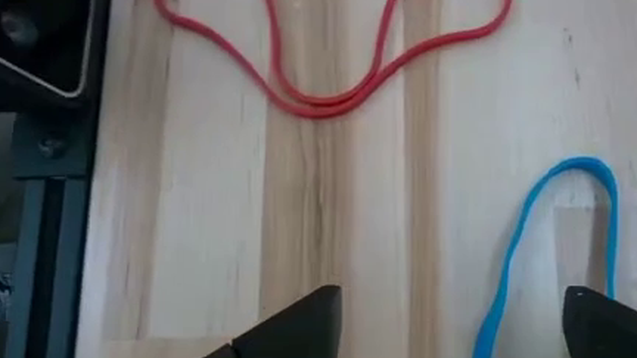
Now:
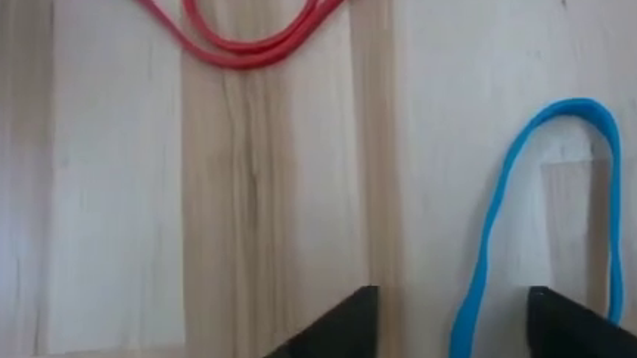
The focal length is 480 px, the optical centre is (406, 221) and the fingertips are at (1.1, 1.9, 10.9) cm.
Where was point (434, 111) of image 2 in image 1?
[469, 159]
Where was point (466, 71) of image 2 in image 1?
[497, 129]
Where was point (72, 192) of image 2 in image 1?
[174, 210]
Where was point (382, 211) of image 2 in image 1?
[423, 239]
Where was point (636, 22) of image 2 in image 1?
[635, 99]
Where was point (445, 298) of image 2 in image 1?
[472, 311]
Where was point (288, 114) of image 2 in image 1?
[350, 156]
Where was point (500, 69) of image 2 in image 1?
[524, 130]
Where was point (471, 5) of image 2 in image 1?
[502, 77]
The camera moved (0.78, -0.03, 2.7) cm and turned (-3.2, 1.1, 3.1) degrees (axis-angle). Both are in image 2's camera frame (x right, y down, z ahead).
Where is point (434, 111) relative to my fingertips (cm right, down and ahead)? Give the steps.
In image 1: (469, 159)
Lens distortion: small
With the camera's turn undone = (469, 159) rotated by (3.2, -1.1, -3.1) degrees = (456, 129)
Disparity in x = 456 − 434 = 22 px
Pixels from centre = 456 − 406 = 50 px
Depth = (focal length × move right − pixels from centre × move ahead) ÷ disparity = (480 × 0.78 − 50 × 2.7) ÷ 22 = (374.4 − 135) ÷ 22 = 239.4 ÷ 22 = 10.9 cm
Right of the camera = (x − centre x) × depth ÷ focal length = (434 − 406) × 10.9 ÷ 480 = 0.6 cm
Down from the camera = (y − centre y) × depth ÷ focal length = (111 − 221) × 10.9 ÷ 480 = -2.5 cm
From the fingertips = (right, down, depth) − fingertips = (0.6, -2.5, 10.9) − (1.1, 1.9, 10.9) = (-0.5, -4.4, 0.0) cm
Is that point where the fingertips would close? no
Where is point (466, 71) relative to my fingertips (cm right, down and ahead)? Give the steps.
In image 1: (497, 129)
Lens distortion: small
With the camera's turn undone = (497, 129) rotated by (3.2, -1.1, -3.1) degrees = (483, 97)
Disparity in y = 97 − 71 = 26 px
Pixels from centre = 97 − 221 = -124 px
Depth = (focal length × move down − pixels from centre × move ahead) ÷ disparity = (480 × (-0.03) − (-124) × 2.7) ÷ 26 = (-14.4 − (-334.8)) ÷ 26 = 320.4 ÷ 26 = 12.3 cm
Right of the camera = (x − centre x) × depth ÷ focal length = (466 − 406) × 12.3 ÷ 480 = 1.5 cm
Down from the camera = (y − centre y) × depth ÷ focal length = (71 − 221) × 12.3 ÷ 480 = -3.8 cm
From the fingertips = (right, down, depth) − fingertips = (1.5, -3.8, 12.3) − (1.1, 1.9, 10.9) = (0.4, -5.7, 1.4) cm
Is that point where the fingertips would close? no
